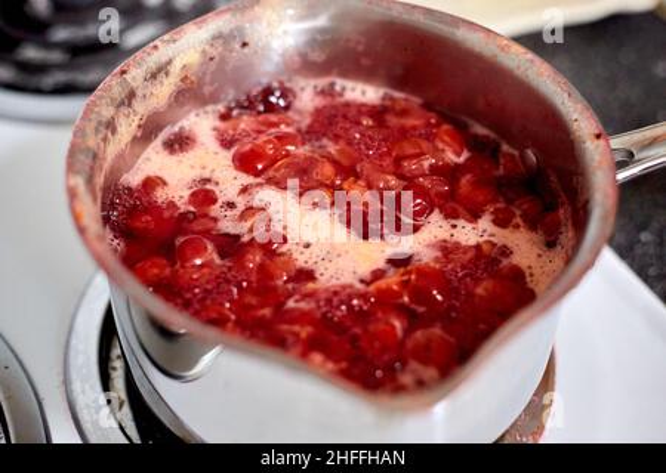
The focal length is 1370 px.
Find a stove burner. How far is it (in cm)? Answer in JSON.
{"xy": [138, 416], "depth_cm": 45.4}
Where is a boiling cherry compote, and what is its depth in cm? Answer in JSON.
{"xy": [355, 275], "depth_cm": 43.2}
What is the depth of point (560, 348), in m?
0.477
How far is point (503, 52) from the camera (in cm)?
45.2
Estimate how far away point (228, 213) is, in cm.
45.5
